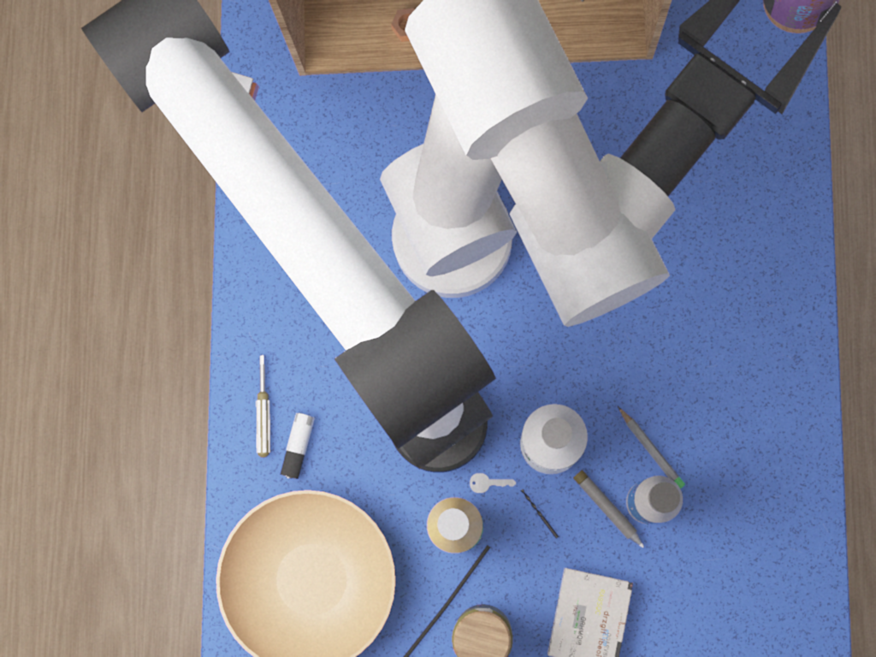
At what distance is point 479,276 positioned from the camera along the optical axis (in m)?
1.497

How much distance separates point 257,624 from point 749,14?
34.66 inches

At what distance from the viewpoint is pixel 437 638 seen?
1472 millimetres

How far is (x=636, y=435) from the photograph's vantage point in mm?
1490

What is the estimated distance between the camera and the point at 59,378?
2173 millimetres

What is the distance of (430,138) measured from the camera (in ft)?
3.835

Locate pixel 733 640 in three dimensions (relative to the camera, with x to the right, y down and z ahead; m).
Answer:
(0.316, 0.333, 1.460)

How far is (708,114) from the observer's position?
3.871 ft

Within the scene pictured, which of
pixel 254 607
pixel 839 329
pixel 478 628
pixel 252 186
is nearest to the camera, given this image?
pixel 252 186

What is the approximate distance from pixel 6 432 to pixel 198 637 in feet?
1.466

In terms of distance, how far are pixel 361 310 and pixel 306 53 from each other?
0.658 m

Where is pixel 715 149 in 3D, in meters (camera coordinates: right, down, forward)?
(0.314, -0.203, 1.545)

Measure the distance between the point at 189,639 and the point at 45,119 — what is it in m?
0.874

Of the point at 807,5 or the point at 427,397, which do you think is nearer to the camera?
the point at 427,397

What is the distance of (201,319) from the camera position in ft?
7.150

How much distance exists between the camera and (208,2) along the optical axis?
2263 millimetres

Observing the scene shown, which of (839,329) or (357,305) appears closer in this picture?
(357,305)
